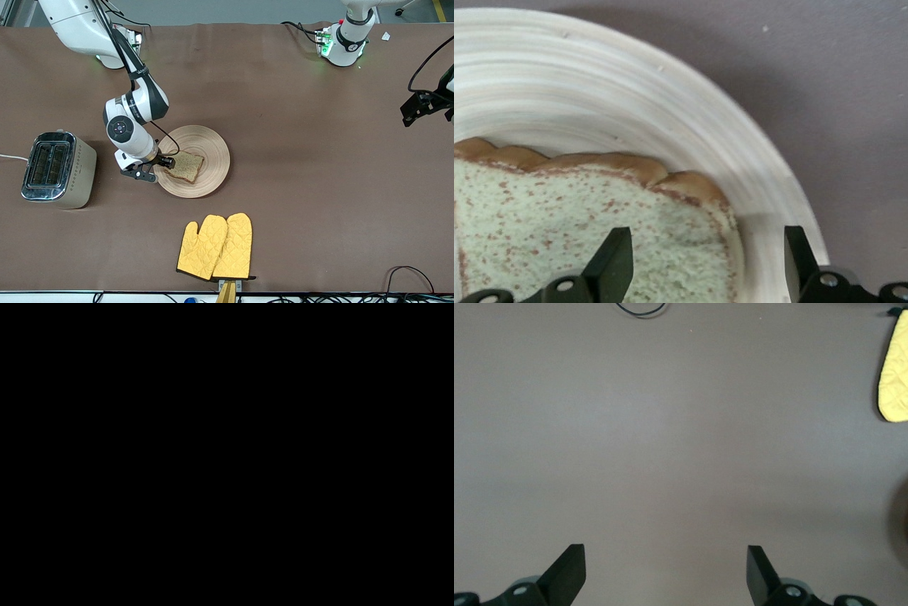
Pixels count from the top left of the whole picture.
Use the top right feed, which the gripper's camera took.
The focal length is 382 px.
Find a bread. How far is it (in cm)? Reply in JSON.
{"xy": [564, 221], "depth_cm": 18.2}
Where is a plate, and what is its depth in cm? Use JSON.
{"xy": [564, 73], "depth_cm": 16.5}
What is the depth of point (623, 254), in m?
0.145
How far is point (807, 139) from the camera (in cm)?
19.9
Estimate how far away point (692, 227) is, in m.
0.173
